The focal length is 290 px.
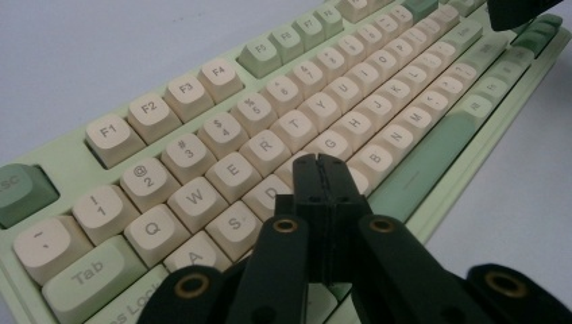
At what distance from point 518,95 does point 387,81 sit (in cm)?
8.8

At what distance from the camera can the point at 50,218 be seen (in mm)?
102

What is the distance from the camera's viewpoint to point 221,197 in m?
0.119

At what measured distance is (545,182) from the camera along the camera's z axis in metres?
0.171

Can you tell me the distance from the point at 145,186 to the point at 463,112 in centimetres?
16.2

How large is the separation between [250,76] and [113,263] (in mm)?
108

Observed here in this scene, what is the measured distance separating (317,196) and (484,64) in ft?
0.564

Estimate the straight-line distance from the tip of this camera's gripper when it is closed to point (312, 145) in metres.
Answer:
0.028

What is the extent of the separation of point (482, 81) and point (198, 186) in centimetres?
17.5

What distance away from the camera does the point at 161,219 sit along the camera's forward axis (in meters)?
0.109

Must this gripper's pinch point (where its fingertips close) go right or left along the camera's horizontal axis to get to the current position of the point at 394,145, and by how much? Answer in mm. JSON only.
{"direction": "right", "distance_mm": 42}

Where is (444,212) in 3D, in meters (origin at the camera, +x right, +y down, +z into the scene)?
(0.072, 0.023, 0.133)

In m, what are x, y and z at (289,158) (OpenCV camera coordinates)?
(0.001, -0.002, 0.134)

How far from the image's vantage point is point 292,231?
6.8cm

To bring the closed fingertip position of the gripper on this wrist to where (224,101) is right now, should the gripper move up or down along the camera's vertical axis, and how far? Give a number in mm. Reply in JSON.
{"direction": "up", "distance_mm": 38}

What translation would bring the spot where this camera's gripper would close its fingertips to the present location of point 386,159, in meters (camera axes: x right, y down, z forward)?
(0.036, -0.009, 0.021)

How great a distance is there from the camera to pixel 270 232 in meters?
0.068

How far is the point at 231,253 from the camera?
0.351 ft

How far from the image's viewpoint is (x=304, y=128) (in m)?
0.140

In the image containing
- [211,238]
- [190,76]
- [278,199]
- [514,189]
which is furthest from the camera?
[514,189]

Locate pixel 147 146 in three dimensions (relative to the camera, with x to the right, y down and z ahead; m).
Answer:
(-0.062, -0.007, 0.131)

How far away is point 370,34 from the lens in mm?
181

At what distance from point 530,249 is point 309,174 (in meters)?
0.138

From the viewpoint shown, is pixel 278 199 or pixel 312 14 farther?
pixel 312 14

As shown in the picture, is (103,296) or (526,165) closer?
(103,296)

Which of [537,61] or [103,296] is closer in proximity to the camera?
[103,296]

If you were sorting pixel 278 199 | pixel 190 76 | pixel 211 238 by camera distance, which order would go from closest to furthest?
1. pixel 278 199
2. pixel 211 238
3. pixel 190 76
